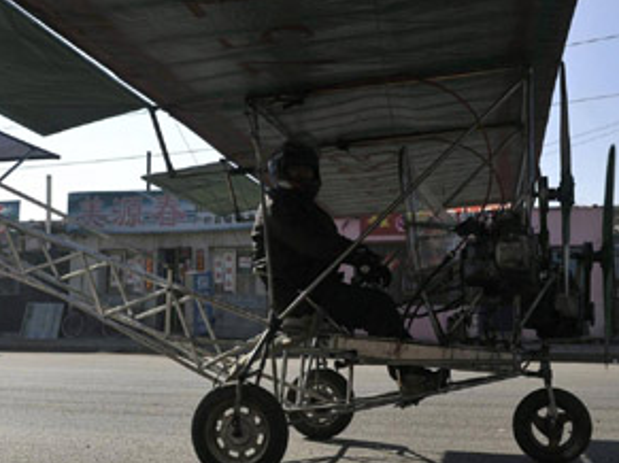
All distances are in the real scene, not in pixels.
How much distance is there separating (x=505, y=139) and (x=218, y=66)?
280 cm

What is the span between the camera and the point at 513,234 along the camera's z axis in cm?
537

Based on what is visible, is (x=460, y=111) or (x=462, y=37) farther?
(x=460, y=111)

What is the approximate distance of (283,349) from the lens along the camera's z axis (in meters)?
5.50

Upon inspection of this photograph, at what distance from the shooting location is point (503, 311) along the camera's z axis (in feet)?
19.9

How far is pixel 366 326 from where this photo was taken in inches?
215

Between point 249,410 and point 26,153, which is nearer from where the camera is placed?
point 249,410

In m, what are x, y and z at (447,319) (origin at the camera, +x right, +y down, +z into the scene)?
(1.02, 0.65, 6.33)

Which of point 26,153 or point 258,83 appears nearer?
point 258,83

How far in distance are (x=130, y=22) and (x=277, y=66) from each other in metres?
1.14

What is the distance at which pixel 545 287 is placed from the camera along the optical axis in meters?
5.45

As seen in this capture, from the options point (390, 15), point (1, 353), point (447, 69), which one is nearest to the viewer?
point (390, 15)

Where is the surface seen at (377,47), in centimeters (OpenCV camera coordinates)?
(42, -114, 526)

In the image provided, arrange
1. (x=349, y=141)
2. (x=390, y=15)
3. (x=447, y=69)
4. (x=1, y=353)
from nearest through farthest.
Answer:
(x=390, y=15), (x=447, y=69), (x=349, y=141), (x=1, y=353)

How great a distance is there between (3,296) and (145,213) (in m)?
5.89

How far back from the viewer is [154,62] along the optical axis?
5.36 meters

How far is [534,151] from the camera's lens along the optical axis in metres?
6.05

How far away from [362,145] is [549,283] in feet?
7.90

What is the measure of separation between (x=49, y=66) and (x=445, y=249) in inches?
156

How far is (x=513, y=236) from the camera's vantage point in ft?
17.5

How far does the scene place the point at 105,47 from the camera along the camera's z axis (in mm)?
5043

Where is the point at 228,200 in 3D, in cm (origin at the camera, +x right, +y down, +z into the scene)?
(-88, -34, 920)

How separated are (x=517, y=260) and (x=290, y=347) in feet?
5.04
